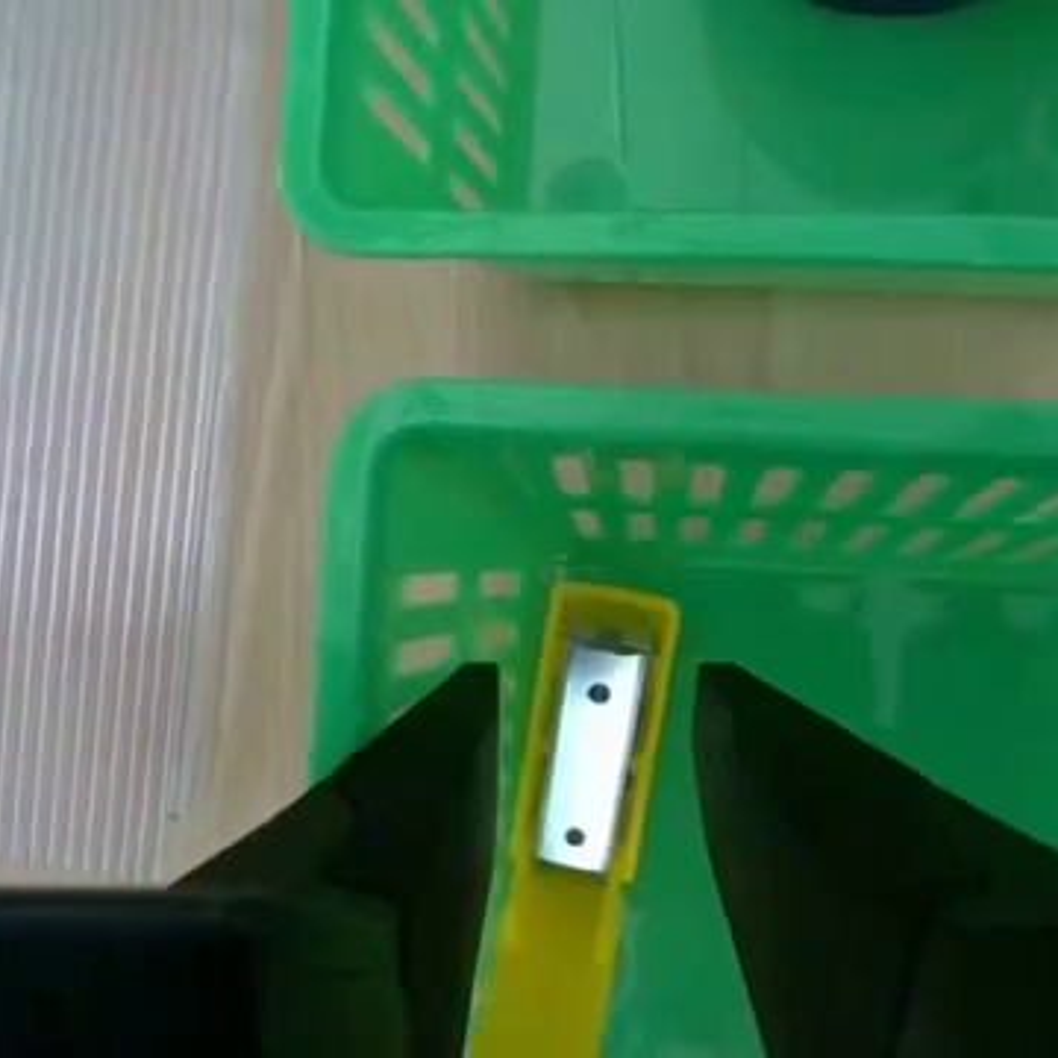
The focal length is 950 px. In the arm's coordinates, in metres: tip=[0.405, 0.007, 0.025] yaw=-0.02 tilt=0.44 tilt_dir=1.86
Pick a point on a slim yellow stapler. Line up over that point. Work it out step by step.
Slim yellow stapler: at (589, 771)
Where the gripper would land: (599, 694)
Gap right in the image ≈ -0.001 m
Gap up in the image ≈ -0.010 m
Image right, in the arm's axes = (cos(yaw), sin(yaw)) = (cos(-0.02), sin(-0.02)) = (1.000, -0.020)
Image up, in the arm's axes = (-sin(yaw), cos(yaw)) = (0.020, 1.000)
Move = gap right · image right + gap up · image up = -0.001 · (1.000, -0.020) + (-0.010) · (0.020, 1.000) = (-0.001, -0.010) m
Goal = tip + move = (0.405, 0.007) + (-0.001, -0.010) = (0.404, -0.003) m
Length of the move = √((-0.001)² + (-0.010)²) = 0.010 m
Lined up before the move (within 0.02 m)? 0.010 < 0.02, so yes
